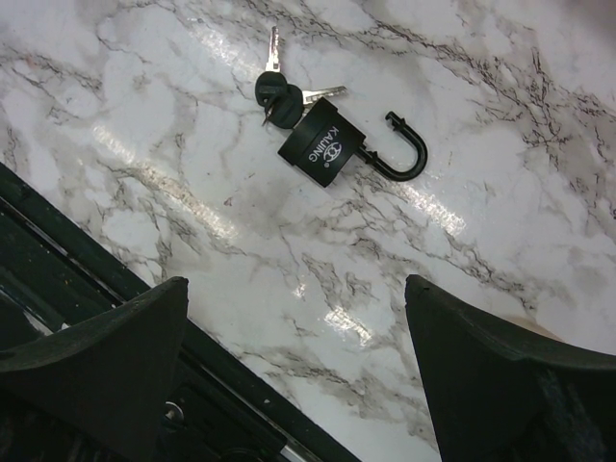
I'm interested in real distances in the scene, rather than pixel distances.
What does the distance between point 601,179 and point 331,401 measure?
296mm

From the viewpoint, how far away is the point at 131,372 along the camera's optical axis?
10.1cm

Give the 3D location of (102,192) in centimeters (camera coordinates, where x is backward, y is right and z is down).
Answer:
(-34.3, -19.0, -3.7)

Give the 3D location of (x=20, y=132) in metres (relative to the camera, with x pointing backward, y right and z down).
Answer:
(-0.344, -0.267, -0.093)

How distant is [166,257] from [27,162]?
15.8 cm

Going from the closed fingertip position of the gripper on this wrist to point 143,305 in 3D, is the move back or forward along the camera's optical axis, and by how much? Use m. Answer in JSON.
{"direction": "back", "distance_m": 0.038}

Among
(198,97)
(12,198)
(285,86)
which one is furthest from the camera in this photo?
(12,198)

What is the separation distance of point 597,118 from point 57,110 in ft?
1.513

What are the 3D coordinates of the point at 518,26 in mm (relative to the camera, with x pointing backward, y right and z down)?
(-297, 165, -164)

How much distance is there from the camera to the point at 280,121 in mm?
302

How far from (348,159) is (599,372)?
11.15 inches

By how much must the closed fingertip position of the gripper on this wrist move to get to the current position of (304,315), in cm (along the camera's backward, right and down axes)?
(-18.9, 0.1, 5.4)

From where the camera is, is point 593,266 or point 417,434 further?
point 417,434

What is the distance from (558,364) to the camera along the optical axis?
0.194ft

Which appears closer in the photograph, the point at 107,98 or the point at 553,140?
the point at 553,140

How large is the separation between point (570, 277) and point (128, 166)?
1.295ft

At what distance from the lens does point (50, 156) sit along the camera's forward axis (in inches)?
13.53

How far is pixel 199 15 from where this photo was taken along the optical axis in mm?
318

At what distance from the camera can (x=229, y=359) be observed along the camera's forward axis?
0.354 m

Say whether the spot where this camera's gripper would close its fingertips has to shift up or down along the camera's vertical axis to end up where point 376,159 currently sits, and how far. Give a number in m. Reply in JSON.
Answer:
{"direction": "up", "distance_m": 0.079}

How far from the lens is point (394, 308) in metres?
0.330

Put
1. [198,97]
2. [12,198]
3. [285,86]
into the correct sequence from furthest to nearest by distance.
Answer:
1. [12,198]
2. [198,97]
3. [285,86]

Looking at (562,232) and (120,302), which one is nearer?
(562,232)

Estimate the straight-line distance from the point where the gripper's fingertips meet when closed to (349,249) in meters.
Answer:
0.183

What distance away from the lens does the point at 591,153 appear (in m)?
0.302

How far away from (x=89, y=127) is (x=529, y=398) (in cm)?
38.3

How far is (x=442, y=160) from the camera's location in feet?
1.027
